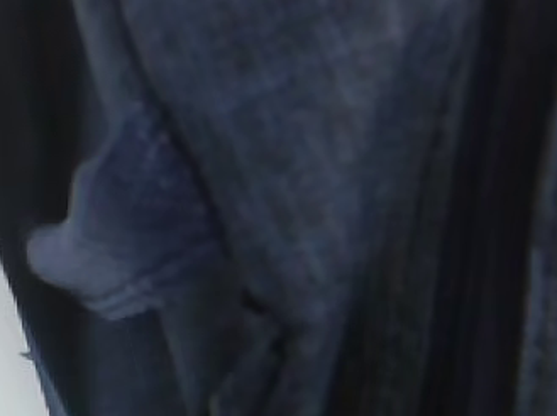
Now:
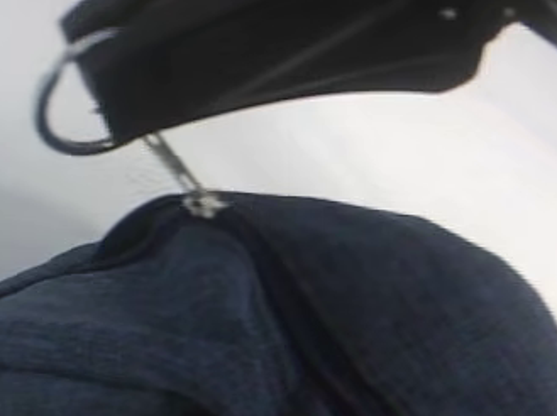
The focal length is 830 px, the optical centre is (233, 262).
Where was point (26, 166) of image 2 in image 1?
out of view
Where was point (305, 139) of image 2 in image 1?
out of view
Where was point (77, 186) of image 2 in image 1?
out of view
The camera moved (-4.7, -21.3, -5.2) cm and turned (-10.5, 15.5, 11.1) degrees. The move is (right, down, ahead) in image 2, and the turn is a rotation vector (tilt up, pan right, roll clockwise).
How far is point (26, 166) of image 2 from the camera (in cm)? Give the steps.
Same point in image 1: out of view, so can't triangulate
Depth ≈ 34.1 cm
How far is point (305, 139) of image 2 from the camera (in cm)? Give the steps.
Same point in image 1: out of view, so can't triangulate
Depth ≈ 38.7 cm
